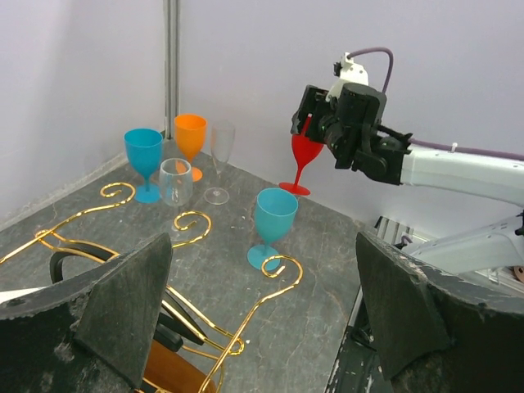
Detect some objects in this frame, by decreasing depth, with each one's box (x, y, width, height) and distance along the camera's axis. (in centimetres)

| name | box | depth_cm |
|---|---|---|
| orange goblet | [174, 114, 33, 68] | 83.7 |
| clear wine glass | [204, 120, 32, 85] | 72.8 |
| blue goblet | [124, 129, 39, 74] | 68.7 |
| blue goblet | [247, 188, 51, 82] | 65.5 |
| clear wine glass | [159, 158, 34, 84] | 61.3 |

